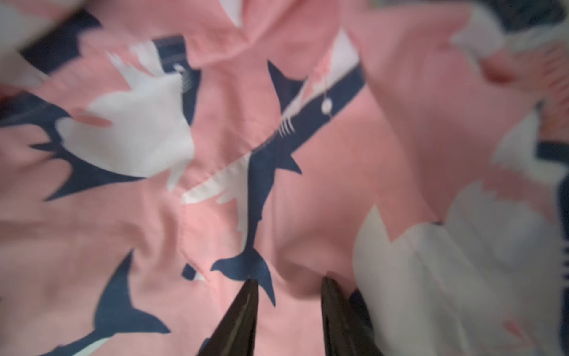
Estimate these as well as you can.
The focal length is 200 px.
<question>in gripper-cam coordinates, is the cloth at (283, 142) an up move or a down move?
a. down
b. up</question>
<answer>b</answer>
<question>How far in front of the end effector tip, along its axis, is the cloth at (283, 142)?
a. 0.04m
b. 0.06m</question>
<answer>a</answer>
